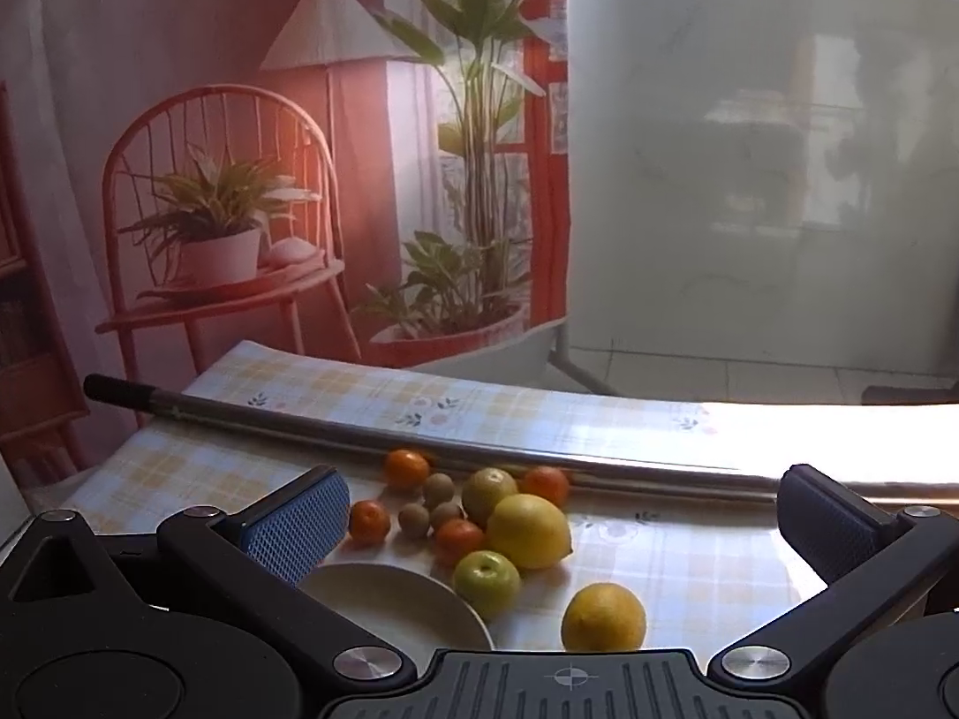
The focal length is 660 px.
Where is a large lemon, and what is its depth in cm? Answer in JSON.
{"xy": [530, 531], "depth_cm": 45.5}
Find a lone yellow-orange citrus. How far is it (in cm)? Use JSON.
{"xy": [603, 617], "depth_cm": 37.3}
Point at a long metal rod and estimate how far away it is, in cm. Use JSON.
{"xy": [506, 462], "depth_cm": 55.4}
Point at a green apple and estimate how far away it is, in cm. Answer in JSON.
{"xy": [486, 581], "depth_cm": 41.5}
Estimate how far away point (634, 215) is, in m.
1.559
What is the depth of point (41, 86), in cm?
71.5
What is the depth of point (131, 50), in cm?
78.7
